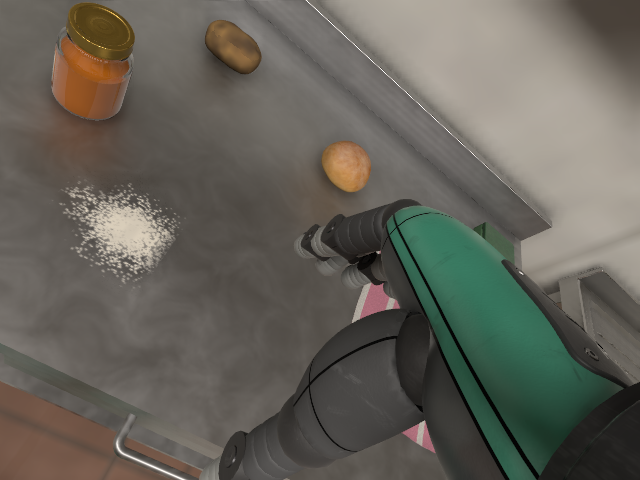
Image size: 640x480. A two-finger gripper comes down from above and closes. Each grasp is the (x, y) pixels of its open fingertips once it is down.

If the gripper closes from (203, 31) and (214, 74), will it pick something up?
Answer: No

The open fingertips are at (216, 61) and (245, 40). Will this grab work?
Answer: Yes

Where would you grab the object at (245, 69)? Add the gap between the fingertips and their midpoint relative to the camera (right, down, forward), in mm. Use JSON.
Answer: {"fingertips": [[229, 73], [263, 58]], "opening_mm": 89, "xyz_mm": [-114, -272, 630]}

